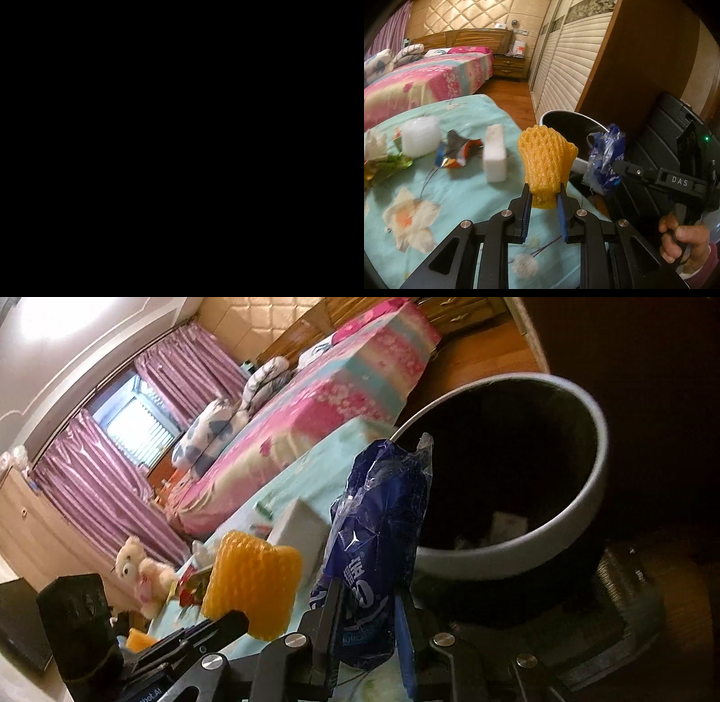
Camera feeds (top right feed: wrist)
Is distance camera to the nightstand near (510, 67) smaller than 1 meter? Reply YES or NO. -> NO
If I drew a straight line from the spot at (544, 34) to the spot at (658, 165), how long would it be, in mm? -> It comes to 1981 millimeters.
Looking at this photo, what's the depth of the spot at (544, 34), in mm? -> I'd estimate 1397 millimeters.
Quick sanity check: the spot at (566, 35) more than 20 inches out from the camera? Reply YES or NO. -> YES
